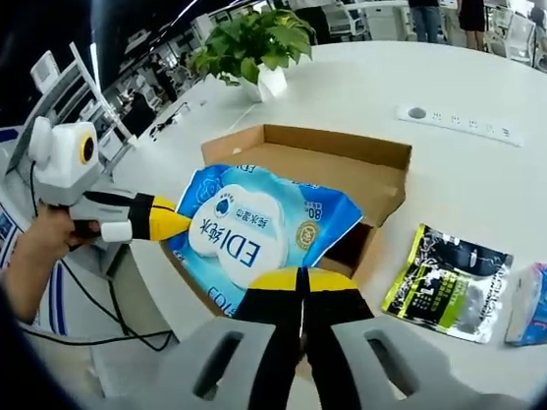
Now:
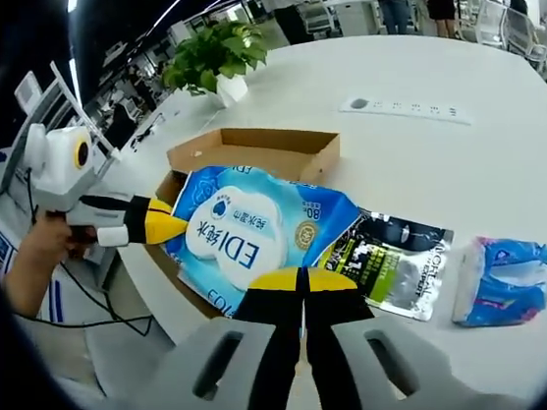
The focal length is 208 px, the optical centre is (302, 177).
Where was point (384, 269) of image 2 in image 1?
[454, 295]
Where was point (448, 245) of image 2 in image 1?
[508, 269]
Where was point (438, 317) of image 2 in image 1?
[495, 338]
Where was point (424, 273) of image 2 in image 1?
[488, 298]
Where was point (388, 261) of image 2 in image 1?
[458, 286]
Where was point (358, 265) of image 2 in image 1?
[431, 292]
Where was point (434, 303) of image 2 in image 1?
[493, 326]
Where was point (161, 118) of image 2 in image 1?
[186, 107]
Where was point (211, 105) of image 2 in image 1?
[246, 98]
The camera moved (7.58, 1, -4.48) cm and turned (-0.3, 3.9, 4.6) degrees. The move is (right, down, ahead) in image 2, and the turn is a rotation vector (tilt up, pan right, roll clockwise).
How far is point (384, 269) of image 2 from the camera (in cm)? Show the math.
Same point in image 1: (454, 295)
Lens distortion: too large to triangulate
Depth by eye ≈ 21.8 cm
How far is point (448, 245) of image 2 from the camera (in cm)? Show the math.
Same point in image 1: (508, 269)
Lens distortion: too large to triangulate
Depth by eye ≈ 20.4 cm
